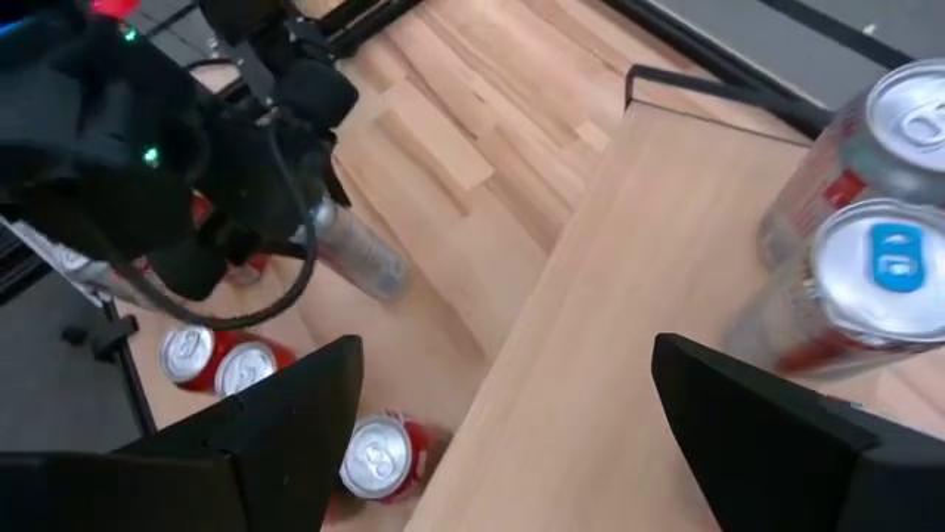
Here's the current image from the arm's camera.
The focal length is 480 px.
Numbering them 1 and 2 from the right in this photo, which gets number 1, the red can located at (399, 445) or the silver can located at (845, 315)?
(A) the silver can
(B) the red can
(A) the silver can
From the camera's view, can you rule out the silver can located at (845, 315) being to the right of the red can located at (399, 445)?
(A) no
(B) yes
(A) no
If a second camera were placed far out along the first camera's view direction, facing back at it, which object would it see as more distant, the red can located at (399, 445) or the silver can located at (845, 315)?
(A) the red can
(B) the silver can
(B) the silver can
